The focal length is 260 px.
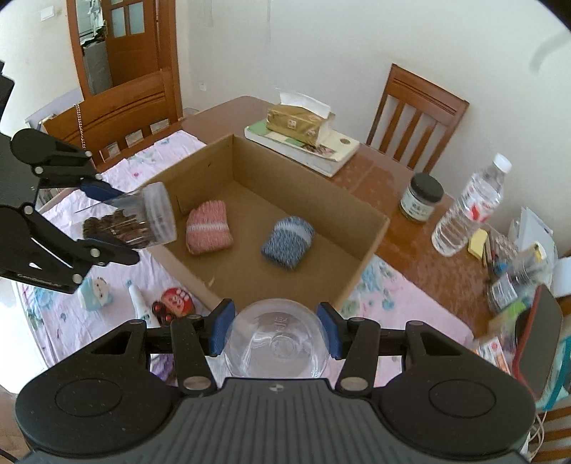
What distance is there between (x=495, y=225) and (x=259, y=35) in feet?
5.46

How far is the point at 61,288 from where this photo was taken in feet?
0.42

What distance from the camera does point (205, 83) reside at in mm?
1734

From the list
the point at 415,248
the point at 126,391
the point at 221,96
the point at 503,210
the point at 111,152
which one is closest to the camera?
the point at 126,391

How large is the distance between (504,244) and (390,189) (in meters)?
0.33

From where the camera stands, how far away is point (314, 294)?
1.212 feet

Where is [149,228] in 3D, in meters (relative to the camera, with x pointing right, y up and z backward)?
(-0.097, 0.013, -0.187)

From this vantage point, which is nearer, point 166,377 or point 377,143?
point 166,377

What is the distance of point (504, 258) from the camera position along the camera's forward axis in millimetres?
428

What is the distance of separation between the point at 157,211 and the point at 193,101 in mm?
2229

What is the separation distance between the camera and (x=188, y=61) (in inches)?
65.47

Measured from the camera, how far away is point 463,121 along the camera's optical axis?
0.86 meters

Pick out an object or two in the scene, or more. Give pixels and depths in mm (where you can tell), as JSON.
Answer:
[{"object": "water bottle", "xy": [468, 207]}, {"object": "pink cloth", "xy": [400, 296], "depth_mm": 376}, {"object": "dark-lidded jar", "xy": [421, 196], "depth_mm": 432}, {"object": "tube", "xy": [141, 303], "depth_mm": 316}, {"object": "empty clear jar", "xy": [277, 343]}, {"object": "wooden table", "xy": [389, 186], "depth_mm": 541}]

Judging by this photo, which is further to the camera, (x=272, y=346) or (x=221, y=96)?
(x=221, y=96)

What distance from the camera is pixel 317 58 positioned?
1.12 m

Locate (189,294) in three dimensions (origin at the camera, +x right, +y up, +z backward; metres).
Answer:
(-0.110, -0.064, -0.323)

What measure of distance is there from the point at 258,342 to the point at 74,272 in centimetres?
12.4

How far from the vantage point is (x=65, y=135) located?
1.521 feet
